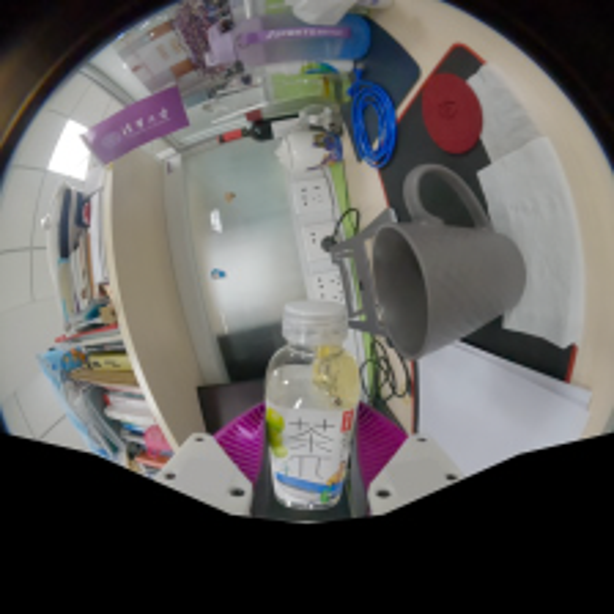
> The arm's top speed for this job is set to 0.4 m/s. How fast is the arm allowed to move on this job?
It may move at up to 0.4 m/s.
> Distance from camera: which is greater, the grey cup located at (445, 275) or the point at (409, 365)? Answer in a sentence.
The point at (409, 365) lies farther out.
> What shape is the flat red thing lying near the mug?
It is round, like a disc.
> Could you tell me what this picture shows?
It shows a gripper with a clear drink bottle between its purple fingers, in front of a cluttered desk with a grey mug, papers, cables and a shelf of books.
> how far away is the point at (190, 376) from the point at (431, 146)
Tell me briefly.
Looks like 63.6 cm.
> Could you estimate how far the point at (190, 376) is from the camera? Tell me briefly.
Looks like 51.9 cm.
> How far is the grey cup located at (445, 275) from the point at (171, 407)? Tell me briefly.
roughly 50.8 cm
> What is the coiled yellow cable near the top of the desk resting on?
The coiled cable there is actually blue, not yellow.
